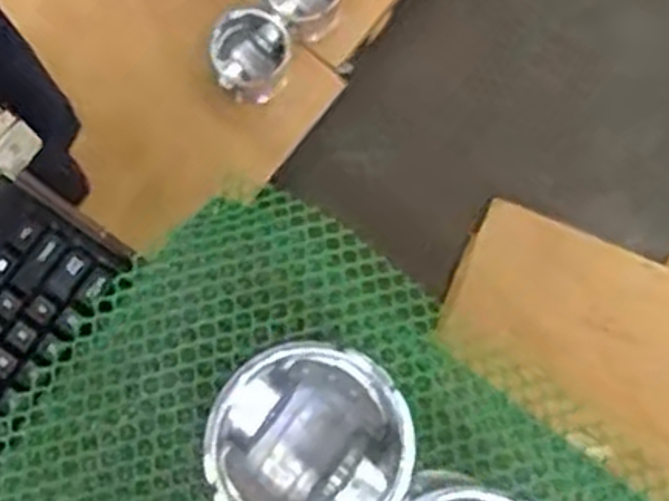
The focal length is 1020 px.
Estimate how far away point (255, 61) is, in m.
1.155
